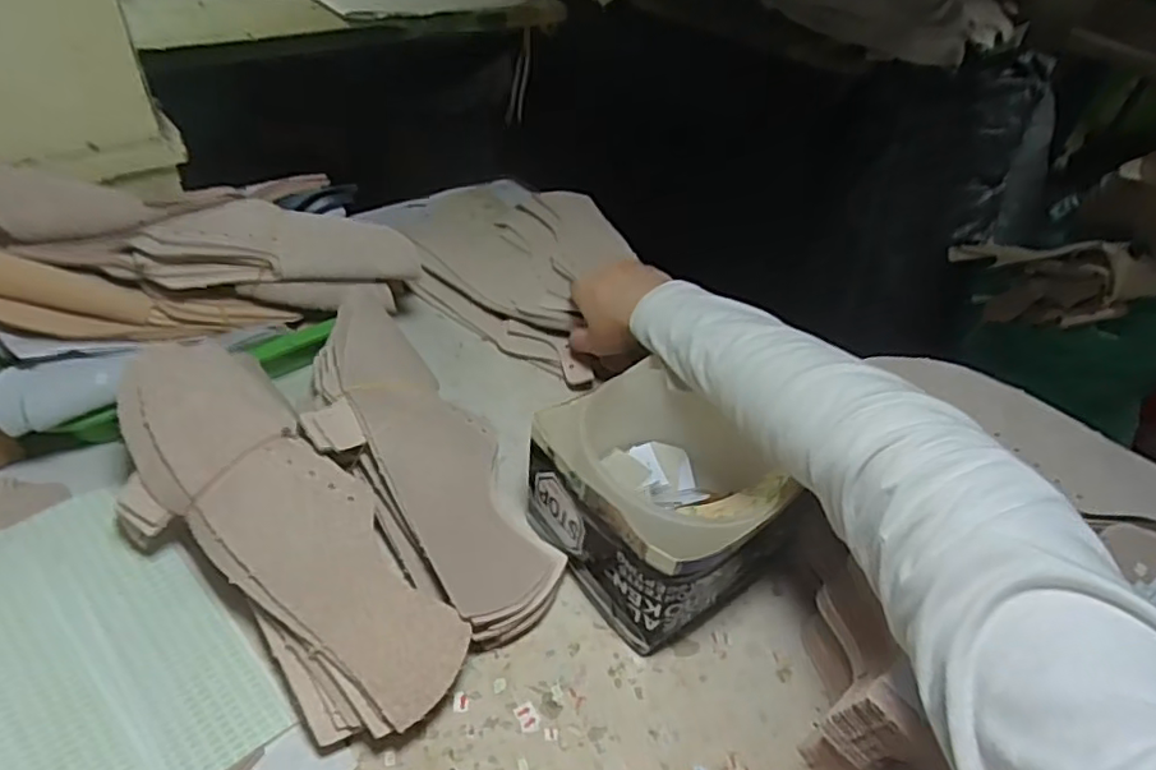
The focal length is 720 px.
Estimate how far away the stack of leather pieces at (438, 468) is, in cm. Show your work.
Edge pixels: (344, 300), (530, 629)
True size ~ 23.9 cm
Size in the image = sqrt((530 - 344)**2 + (629 - 300)**2) = 378 px
Distance from the camera = focal length * true size / size in the image = 720 * 23.9 / 378 = 45.5 cm
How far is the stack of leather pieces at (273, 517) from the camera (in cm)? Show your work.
Edge pixels: (124, 370), (433, 710)
True size ~ 25.8 cm
Size in the image = sqrt((433 - 124)**2 + (710 - 370)**2) = 459 px
Distance from the camera = focal length * true size / size in the image = 720 * 25.8 / 459 = 40.5 cm
